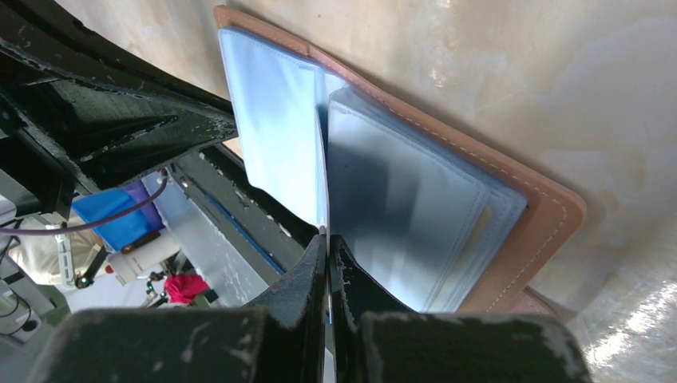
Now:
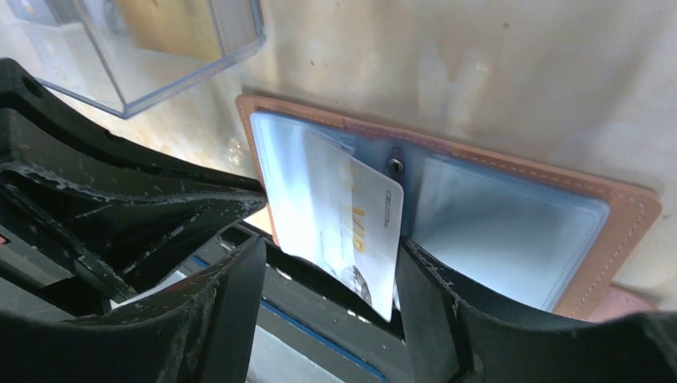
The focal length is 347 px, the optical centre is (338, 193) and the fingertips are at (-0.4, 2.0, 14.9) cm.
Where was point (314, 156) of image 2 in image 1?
[280, 89]
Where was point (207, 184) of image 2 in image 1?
[174, 92]
